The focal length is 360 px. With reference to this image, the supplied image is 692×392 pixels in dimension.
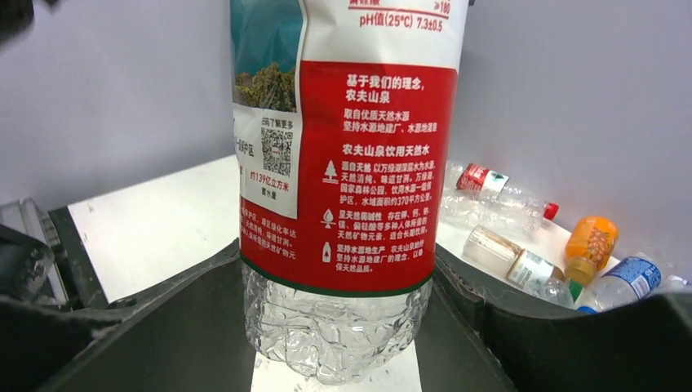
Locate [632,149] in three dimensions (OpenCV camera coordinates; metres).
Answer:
(0.457, -0.072, 0.552)

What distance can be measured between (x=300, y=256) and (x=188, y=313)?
0.027 meters

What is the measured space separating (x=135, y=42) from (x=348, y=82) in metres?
0.626

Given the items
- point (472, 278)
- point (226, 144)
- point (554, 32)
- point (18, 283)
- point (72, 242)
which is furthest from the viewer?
point (226, 144)

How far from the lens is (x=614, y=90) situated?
0.542m

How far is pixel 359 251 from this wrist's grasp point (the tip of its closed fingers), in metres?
0.067

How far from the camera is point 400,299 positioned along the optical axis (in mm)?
92

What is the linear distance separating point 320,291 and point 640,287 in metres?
0.614

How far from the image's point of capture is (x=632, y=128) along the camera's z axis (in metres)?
0.542

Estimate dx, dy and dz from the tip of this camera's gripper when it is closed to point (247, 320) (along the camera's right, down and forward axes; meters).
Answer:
(-0.025, 0.019, -0.044)

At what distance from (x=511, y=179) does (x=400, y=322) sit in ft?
2.318

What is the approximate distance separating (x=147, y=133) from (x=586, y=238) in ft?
2.567

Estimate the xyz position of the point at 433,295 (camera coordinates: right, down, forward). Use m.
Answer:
(0.026, 0.029, 0.102)

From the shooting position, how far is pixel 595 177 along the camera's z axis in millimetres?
605

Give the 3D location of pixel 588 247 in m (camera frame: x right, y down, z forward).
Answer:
(0.392, 0.082, 0.559)

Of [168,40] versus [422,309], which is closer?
[422,309]

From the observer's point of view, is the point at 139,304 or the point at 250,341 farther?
the point at 250,341

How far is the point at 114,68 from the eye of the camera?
0.556 metres

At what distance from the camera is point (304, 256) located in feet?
0.278

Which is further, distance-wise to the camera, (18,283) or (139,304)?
(18,283)

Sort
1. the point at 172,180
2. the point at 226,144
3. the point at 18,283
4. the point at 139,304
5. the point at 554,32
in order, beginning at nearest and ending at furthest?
the point at 139,304 < the point at 18,283 < the point at 554,32 < the point at 172,180 < the point at 226,144

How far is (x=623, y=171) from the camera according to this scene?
57.2 centimetres

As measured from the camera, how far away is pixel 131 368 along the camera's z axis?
0.179 feet

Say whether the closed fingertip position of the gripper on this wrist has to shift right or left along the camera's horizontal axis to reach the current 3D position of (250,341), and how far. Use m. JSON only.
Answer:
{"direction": "left", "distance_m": 0.025}

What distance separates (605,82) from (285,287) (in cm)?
65.3

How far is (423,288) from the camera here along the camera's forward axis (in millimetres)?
98

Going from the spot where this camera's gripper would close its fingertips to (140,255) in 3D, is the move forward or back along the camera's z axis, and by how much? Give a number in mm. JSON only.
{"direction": "forward", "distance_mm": 372}
